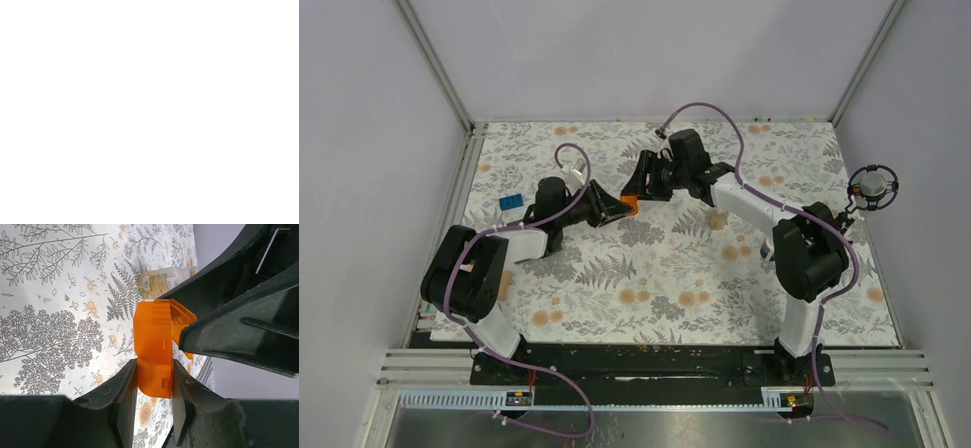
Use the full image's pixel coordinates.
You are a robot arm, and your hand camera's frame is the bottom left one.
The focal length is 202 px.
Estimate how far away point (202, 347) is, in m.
0.107
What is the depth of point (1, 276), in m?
0.166
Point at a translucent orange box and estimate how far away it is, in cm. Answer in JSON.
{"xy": [152, 333], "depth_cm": 11.3}
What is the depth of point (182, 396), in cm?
8.0
